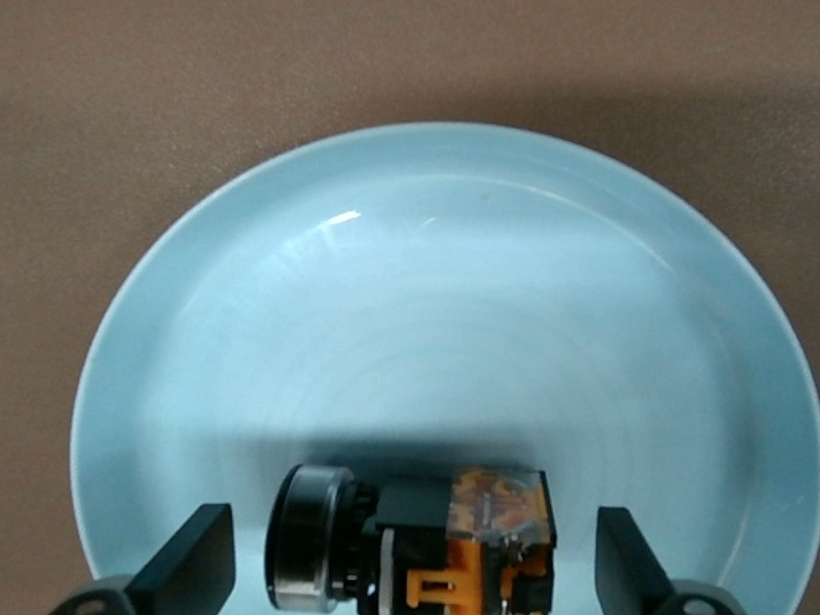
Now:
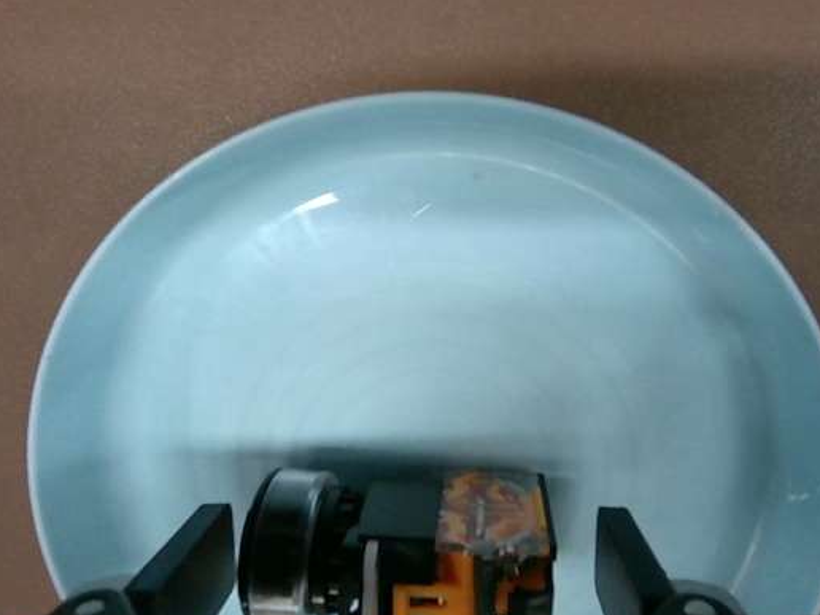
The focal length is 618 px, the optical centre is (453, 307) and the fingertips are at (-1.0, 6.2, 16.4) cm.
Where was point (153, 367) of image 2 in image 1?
[185, 370]
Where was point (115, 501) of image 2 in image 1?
[145, 492]
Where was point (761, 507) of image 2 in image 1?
[746, 505]
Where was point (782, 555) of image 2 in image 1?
[765, 550]
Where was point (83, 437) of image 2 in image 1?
[120, 434]
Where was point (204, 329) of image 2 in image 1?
[232, 335]
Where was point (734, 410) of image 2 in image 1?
[720, 413]
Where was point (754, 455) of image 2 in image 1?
[738, 455]
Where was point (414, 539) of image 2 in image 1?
[426, 528]
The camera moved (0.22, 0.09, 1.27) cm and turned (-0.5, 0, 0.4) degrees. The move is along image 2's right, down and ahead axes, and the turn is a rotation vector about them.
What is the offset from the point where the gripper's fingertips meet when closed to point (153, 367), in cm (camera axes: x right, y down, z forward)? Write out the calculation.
Same point in image 1: (185, 370)
Lens distortion: small
Without the rotation = (185, 370) rotated by (0.5, 0, -0.4) degrees = (186, 366)
Parallax in x = 186 - 153 = 33 px
Pixels from centre = 186 - 453 = -267 px
Depth = (focal length × move right - pixels from centre × move ahead) / parallax = (618 × 0.22 - (-267) × 1.27) / 33 = (135.96 - (-339.09)) / 33 = 475.05 / 33 = 14.4 cm
Right of the camera = (x - centre x) × depth / focal length = (153 - 453) × 14.4 / 618 = -7.0 cm
Down from the camera = (y - centre y) × depth / focal length = (367 - 307) × 14.4 / 618 = 1.4 cm
From the fingertips = (right, down, depth) - fingertips = (-7.0, 1.4, 14.4) - (-1.0, 6.2, 16.4) = (-6.0, -4.8, -2.0) cm
If I closed now, would that point be between the fingertips? no
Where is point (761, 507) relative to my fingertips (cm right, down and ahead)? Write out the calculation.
Same point in image 1: (746, 505)
Lens distortion: small, but the shift is too small to rely on once the turn is undone
Depth by eye ≈ 15.0 cm
Right of the camera = (x - centre x) × depth / focal length = (761 - 453) × 15.0 / 618 = 7.5 cm
Down from the camera = (y - centre y) × depth / focal length = (507 - 307) × 15.0 / 618 = 4.9 cm
From the fingertips = (right, down, depth) - fingertips = (7.5, 4.9, 15.0) - (-1.0, 6.2, 16.4) = (8.5, -1.3, -1.4) cm
If I closed now, would that point be between the fingertips? no
